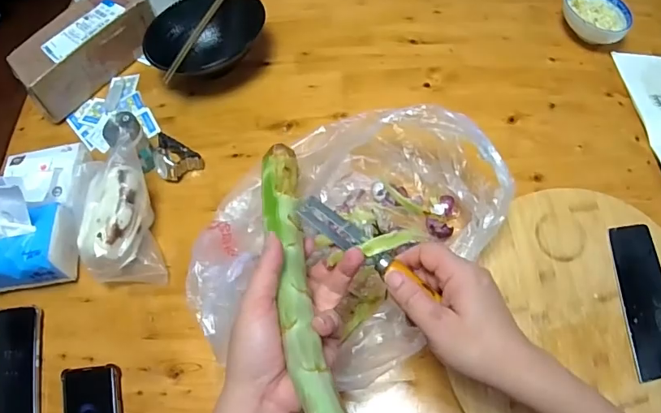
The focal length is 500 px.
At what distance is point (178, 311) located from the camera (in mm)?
528

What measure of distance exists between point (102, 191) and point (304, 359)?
0.35 meters

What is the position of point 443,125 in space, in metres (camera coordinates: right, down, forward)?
(0.113, -0.083, 0.492)

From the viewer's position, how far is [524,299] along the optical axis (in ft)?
1.60

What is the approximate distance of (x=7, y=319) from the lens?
20.72 inches

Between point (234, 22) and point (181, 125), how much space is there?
0.549 ft

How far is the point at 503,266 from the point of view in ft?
1.67

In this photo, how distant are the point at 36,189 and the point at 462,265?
520mm

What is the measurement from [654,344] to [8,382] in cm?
74.4

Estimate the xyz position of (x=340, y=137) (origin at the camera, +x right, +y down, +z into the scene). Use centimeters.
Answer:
(1.1, -7.5, 53.8)

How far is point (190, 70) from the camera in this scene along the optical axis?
678mm

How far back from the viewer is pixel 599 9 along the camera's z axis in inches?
26.19

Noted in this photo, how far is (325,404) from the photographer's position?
300mm

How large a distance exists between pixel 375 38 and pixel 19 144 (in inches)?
22.53

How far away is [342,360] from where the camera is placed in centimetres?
44.2

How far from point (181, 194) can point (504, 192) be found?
1.253 ft

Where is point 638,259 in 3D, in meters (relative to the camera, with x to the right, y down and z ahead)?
(0.353, 0.054, 0.493)

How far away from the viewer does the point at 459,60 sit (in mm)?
666
